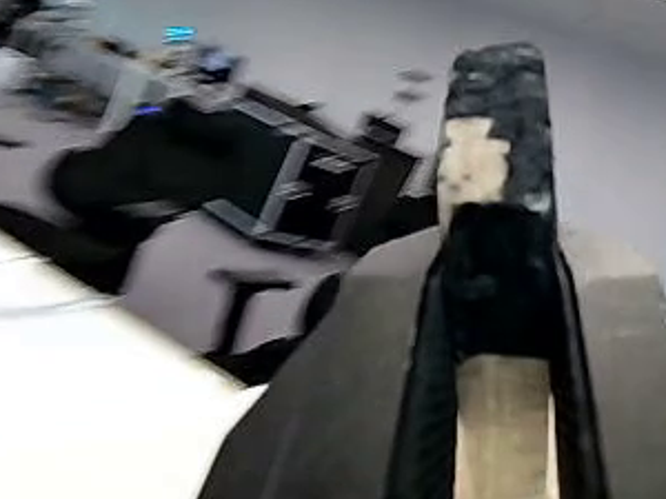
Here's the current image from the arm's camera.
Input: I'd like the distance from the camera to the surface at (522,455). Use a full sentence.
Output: In this image, the depth of the surface at (522,455) is roughly 8.5 cm.
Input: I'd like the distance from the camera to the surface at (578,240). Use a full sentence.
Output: In this image, the depth of the surface at (578,240) is roughly 7.9 cm.
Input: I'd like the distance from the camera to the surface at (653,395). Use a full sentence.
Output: In this image, the depth of the surface at (653,395) is roughly 5.8 cm.
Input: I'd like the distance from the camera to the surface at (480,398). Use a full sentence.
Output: In this image, the depth of the surface at (480,398) is roughly 8.4 cm.
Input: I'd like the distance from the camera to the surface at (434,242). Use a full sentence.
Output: In this image, the depth of the surface at (434,242) is roughly 8.3 cm.
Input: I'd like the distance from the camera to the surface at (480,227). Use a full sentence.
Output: In this image, the depth of the surface at (480,227) is roughly 7.8 cm.
